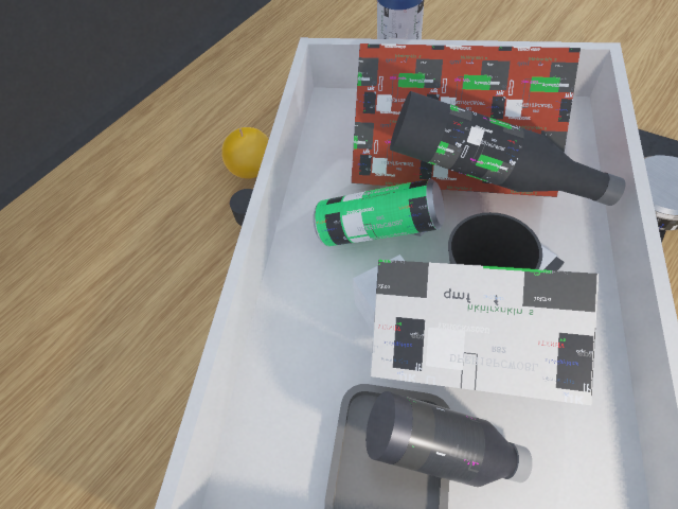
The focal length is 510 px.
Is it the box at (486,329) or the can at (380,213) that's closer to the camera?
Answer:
the box
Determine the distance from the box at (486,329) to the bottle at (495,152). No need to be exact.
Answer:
183 mm
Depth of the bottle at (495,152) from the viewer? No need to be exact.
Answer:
493 mm
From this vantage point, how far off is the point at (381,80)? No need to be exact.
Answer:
558 mm
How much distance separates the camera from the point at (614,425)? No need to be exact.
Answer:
470 mm
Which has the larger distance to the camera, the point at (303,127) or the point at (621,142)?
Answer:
the point at (303,127)
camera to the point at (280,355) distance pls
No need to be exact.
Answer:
526 mm
